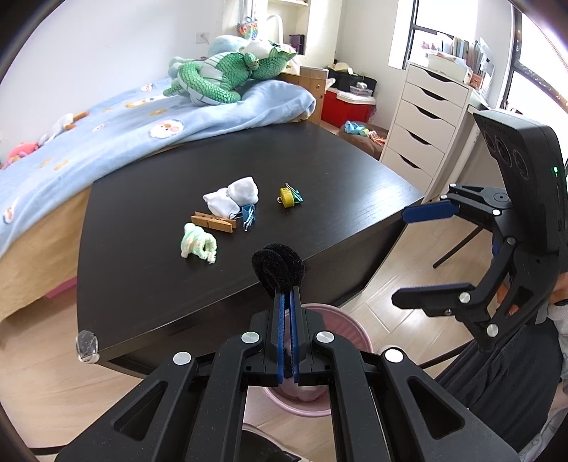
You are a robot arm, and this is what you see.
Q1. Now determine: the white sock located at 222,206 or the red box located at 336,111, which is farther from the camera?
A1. Probably the red box.

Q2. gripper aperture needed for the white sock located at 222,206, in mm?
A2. 30 mm

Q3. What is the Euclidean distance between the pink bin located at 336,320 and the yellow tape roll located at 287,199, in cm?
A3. Roughly 25.9 cm in a straight line.

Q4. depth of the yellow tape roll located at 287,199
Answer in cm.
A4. 28.6 cm from the camera.

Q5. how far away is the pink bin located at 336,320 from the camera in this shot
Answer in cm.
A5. Approximately 40.3 cm.

